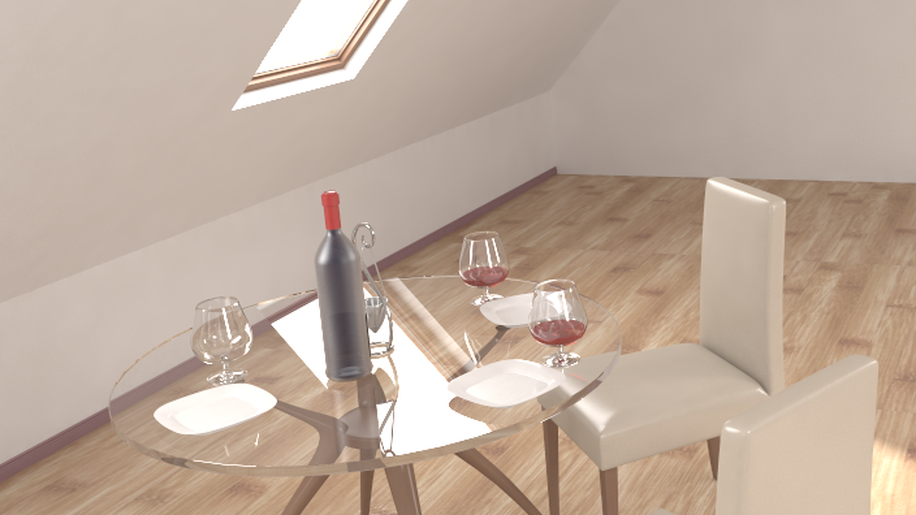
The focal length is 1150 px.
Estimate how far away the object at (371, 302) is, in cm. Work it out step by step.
Opposite edges: (362, 222), (384, 356)
Physical size: about 32.8 cm
Size in the image = sqrt((384 - 362)^2 + (356 - 222)^2) = 136 px
Depth = focal length * physical size / size in the image = 1150 * 32.8 / 136 = 277.4 cm
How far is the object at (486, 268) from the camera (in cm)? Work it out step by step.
Opposite edges: (479, 231), (479, 306)
Physical size: about 20.1 cm
Size in the image = 306 - 231 = 75 px
Depth = focal length * physical size / size in the image = 1150 * 20.1 / 75 = 308.2 cm
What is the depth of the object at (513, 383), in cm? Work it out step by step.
Opposite edges: (447, 388), (564, 375)
Physical size: about 25.7 cm
Size in the image = sqrt((564 - 447)^2 + (388 - 375)^2) = 118 px
Depth = focal length * physical size / size in the image = 1150 * 25.7 / 118 = 250.5 cm
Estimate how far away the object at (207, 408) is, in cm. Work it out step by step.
Opposite edges: (164, 426), (268, 392)
Physical size: about 23.6 cm
Size in the image = sqrt((268 - 164)^2 + (426 - 392)^2) = 109 px
Depth = focal length * physical size / size in the image = 1150 * 23.6 / 109 = 249.0 cm
